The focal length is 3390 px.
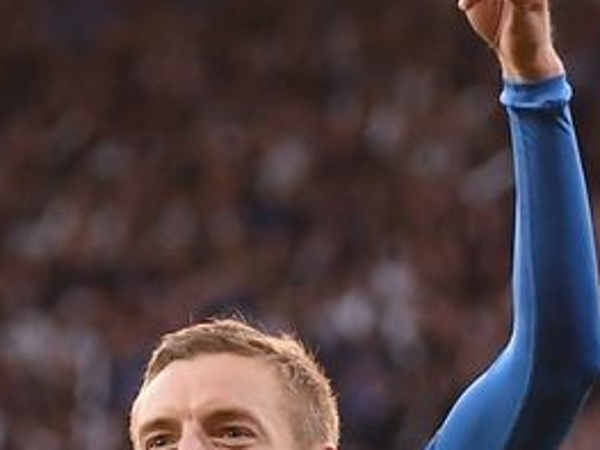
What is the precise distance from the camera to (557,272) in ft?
10.9

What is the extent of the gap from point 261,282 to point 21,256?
2364 mm

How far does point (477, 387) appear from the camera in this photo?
3394mm

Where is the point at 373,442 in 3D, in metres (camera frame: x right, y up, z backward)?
(0.42, -1.26, -19.74)

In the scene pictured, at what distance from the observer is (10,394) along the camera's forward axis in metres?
21.6

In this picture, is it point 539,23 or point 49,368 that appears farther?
point 49,368

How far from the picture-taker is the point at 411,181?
2220 cm

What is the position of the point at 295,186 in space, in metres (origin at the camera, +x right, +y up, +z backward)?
(-0.03, 0.26, -22.86)

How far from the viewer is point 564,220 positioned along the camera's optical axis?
3.32m

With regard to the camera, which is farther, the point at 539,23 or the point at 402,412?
the point at 402,412

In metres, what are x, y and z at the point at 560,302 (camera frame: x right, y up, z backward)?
(0.25, -0.08, -3.32)

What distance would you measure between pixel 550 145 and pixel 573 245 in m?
0.10

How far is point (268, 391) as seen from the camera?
360 cm

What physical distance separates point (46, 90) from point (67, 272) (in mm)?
3547

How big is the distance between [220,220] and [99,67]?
3.49 metres

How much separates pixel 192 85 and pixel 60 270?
236 centimetres

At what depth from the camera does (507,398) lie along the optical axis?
3342mm

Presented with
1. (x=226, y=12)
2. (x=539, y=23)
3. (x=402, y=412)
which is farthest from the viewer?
(x=226, y=12)

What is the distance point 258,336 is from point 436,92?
19696 mm

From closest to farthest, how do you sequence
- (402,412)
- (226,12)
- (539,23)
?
(539,23) → (402,412) → (226,12)

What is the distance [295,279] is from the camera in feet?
70.8

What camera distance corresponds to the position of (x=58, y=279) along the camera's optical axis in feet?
75.2

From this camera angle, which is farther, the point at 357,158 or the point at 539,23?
the point at 357,158
